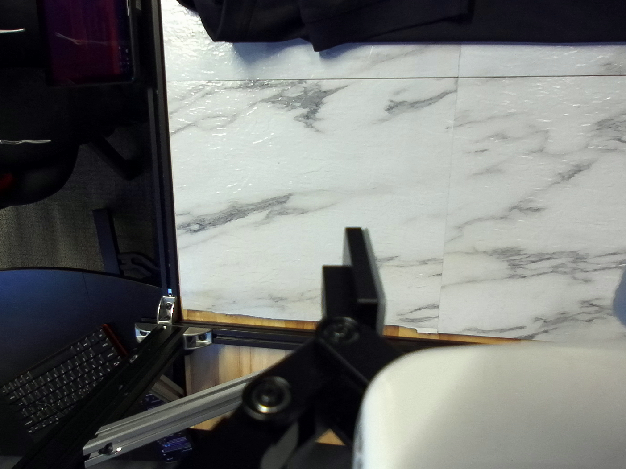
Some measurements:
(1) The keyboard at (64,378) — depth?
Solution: 33.4 inches
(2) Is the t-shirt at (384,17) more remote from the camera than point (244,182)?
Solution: nope
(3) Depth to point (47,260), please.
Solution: 62.0 inches
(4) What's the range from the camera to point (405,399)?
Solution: 2.9 inches
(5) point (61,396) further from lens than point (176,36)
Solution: yep
